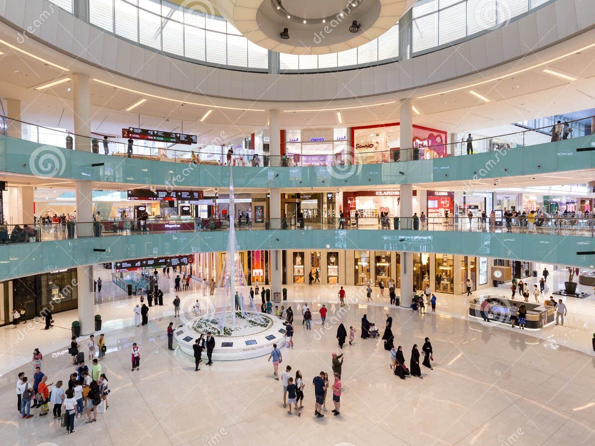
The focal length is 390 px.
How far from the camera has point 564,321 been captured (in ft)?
75.8

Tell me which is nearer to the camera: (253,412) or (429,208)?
(253,412)

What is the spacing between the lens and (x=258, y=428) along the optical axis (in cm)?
1088

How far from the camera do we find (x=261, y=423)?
36.5 feet

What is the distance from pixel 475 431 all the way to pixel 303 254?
25357 mm

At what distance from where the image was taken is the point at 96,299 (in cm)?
2858

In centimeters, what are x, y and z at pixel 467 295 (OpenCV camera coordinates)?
(1302, 571, 3082)

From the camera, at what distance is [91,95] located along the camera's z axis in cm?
2329

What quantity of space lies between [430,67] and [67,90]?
21.6 metres

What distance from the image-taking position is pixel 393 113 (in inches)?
1209

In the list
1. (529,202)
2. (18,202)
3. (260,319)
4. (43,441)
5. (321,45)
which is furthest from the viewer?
(529,202)

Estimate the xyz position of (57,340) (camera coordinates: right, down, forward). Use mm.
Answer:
(-12324, 6015, 18782)

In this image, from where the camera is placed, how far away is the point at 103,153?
20.1 meters

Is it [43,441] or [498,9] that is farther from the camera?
[498,9]

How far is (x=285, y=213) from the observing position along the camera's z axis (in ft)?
116

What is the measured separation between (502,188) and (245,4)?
28.9m

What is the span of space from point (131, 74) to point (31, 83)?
5.61 m

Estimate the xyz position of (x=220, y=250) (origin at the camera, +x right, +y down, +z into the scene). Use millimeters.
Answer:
(-5034, 1817, 24983)

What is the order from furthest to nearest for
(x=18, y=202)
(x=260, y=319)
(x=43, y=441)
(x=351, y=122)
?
(x=351, y=122) > (x=18, y=202) > (x=260, y=319) > (x=43, y=441)

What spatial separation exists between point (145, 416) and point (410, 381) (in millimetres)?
9330

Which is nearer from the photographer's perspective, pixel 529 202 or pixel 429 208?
pixel 429 208

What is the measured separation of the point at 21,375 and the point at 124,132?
14.8 metres

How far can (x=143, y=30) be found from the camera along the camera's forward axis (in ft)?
75.3
